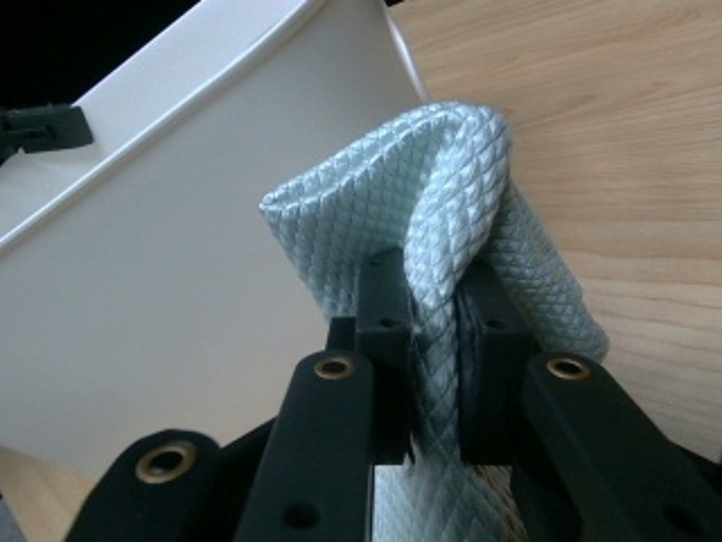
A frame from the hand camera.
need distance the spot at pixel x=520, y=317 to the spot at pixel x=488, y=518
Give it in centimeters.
roughly 3.3cm
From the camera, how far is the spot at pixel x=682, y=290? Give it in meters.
0.176m from the camera.
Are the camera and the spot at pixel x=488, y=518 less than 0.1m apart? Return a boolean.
True
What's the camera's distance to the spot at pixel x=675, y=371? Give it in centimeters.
About 16.0cm.
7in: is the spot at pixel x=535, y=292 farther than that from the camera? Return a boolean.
False
